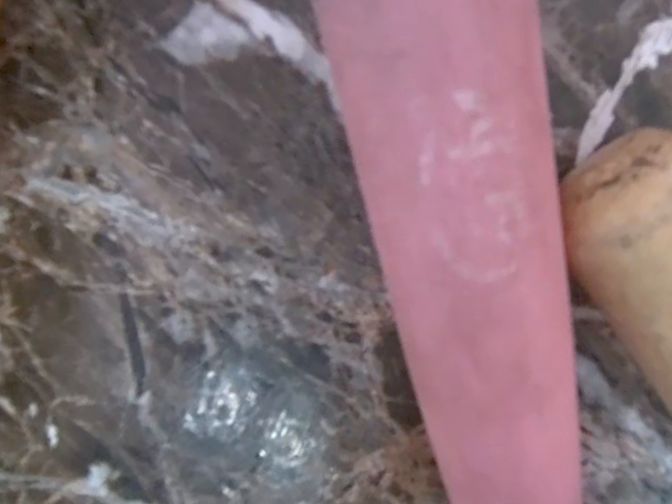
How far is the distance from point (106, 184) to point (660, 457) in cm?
10.0

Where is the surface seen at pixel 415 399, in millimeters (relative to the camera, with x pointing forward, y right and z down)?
(104, 14, 23)

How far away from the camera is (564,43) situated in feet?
0.30

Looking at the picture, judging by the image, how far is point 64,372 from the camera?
0.12 meters

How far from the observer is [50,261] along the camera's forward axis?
0.378ft

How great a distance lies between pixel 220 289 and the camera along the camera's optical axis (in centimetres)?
10.9

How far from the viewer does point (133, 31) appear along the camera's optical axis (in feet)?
0.35

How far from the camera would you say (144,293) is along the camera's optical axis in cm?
11.2

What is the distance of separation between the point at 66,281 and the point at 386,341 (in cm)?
5.3

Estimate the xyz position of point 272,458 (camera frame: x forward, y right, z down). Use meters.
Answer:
(0.112, -0.010, 0.033)

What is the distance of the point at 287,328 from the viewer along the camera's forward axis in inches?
4.23

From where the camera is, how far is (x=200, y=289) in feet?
0.36

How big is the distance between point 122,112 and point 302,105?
0.03 m

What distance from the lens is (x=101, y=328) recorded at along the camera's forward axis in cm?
11.5

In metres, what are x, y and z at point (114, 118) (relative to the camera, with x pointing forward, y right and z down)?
(0.109, -0.032, -0.019)
